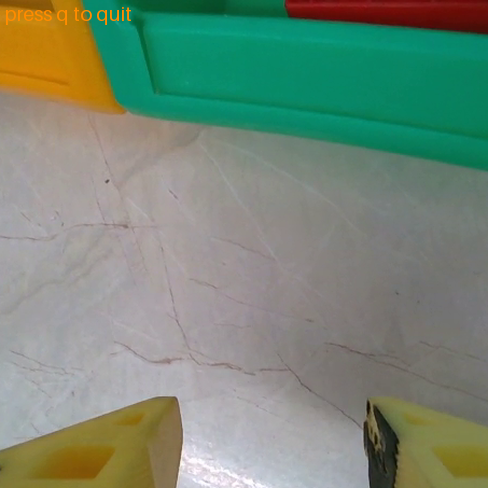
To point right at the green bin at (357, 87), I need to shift 2.0 centimetres to the right and 6.5 centimetres up.
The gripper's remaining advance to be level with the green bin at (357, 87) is 3.9 centimetres.
